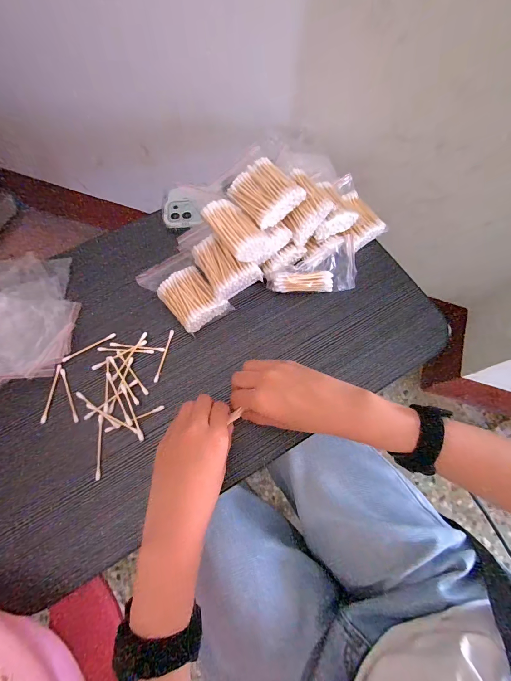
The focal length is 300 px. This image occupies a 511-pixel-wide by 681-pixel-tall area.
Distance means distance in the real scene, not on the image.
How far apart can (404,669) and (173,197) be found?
0.612 meters

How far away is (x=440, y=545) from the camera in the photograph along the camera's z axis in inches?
13.50

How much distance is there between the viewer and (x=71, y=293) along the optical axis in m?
0.404

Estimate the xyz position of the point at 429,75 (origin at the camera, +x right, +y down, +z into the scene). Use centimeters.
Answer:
(22.4, -34.2, 38.6)

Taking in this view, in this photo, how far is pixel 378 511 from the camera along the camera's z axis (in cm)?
35.5

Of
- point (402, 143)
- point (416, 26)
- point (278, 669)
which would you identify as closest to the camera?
point (278, 669)

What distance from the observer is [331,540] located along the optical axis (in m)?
0.359

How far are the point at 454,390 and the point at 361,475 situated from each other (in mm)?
651

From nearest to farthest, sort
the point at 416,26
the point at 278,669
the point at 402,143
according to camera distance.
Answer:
the point at 278,669 < the point at 416,26 < the point at 402,143

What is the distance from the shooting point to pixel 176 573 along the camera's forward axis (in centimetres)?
23.7

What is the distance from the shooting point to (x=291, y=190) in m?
0.339

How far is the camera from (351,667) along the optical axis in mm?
317

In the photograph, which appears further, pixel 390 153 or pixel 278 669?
pixel 390 153

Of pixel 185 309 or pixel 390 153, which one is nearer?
pixel 185 309

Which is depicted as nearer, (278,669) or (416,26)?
(278,669)

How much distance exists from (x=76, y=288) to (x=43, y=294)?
3.9 centimetres

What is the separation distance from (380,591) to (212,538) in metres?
0.199

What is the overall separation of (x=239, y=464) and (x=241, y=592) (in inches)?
5.67

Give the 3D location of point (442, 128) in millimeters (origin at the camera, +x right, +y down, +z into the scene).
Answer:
(273, -310, 437)

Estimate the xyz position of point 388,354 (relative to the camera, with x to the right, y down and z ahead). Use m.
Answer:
(0.171, 0.018, 0.386)

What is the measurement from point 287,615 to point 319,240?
0.444 meters

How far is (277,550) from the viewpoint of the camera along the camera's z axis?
1.187 ft

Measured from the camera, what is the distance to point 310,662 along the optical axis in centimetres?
31.8
